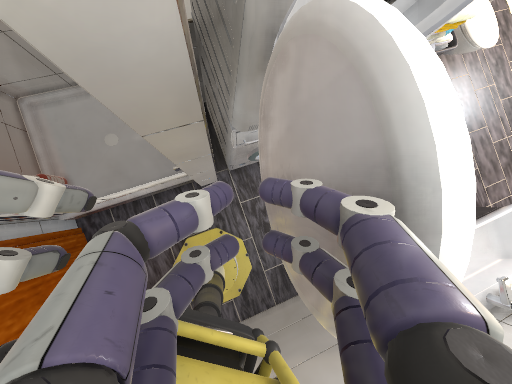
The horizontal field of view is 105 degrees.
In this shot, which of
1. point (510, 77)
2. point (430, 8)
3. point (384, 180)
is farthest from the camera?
point (510, 77)

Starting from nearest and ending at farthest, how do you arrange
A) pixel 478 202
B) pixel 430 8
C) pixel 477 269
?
pixel 430 8 < pixel 477 269 < pixel 478 202

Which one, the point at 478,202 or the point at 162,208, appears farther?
the point at 478,202

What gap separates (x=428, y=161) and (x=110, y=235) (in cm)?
18.1

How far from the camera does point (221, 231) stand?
60.22 inches

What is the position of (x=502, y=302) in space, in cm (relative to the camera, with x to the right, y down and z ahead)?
(116.0, 52.0, 92.2)

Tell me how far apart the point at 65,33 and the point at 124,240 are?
0.703ft

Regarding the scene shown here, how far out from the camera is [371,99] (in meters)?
0.15

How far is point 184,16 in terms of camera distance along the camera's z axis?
7.75 inches

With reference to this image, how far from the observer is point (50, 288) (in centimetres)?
104.0

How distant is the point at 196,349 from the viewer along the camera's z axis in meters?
0.52

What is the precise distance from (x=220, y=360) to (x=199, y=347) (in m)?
0.07

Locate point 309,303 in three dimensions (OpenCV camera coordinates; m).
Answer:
(0.093, 0.195, 0.342)

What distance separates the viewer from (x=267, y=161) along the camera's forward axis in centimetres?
43.0

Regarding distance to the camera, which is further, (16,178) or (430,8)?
(430,8)

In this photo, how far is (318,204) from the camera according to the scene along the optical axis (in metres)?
0.13

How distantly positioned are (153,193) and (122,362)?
1.59 meters

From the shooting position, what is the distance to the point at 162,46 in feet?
0.73

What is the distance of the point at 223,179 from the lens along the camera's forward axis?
1.61m

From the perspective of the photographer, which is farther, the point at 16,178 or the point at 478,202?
the point at 478,202

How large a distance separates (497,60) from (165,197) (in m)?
3.80

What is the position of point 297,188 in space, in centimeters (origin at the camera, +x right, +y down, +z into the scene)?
(3.3, -0.3, 15.4)

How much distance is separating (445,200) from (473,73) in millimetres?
3289
